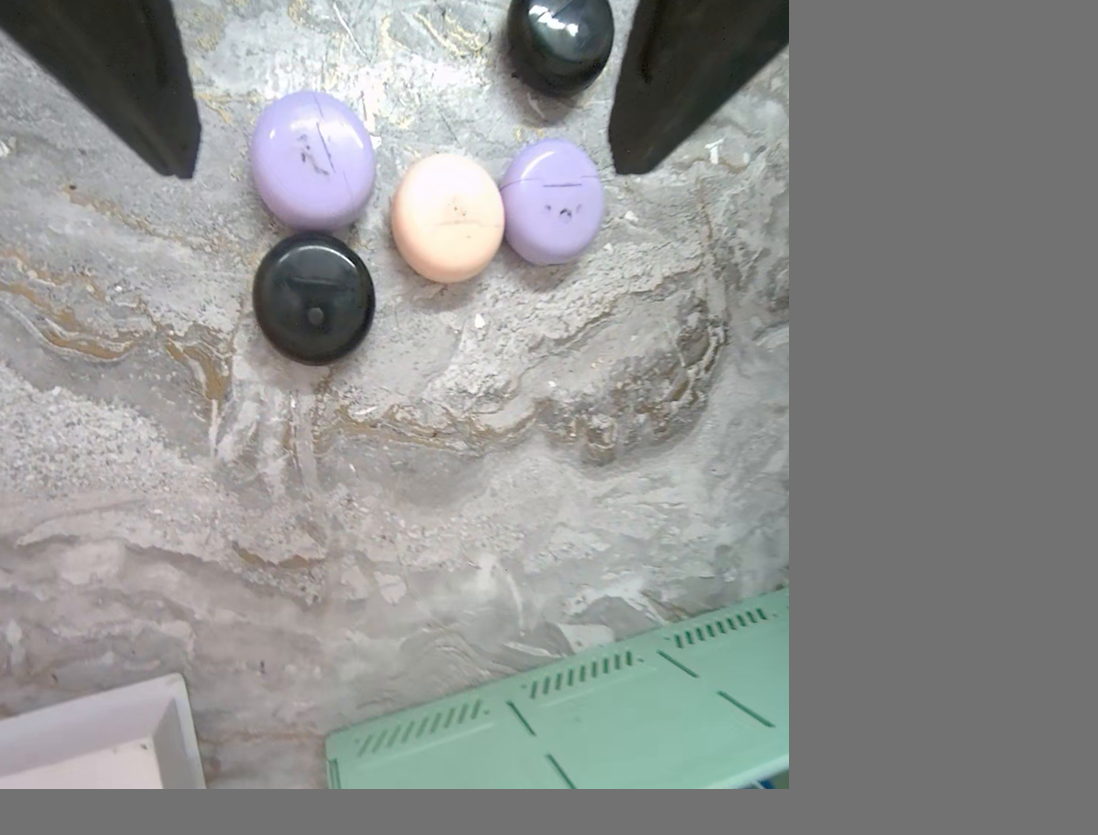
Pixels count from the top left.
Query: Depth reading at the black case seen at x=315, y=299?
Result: I'd estimate 7.8 inches.
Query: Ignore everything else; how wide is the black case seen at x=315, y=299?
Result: Somewhere near 1.9 inches.
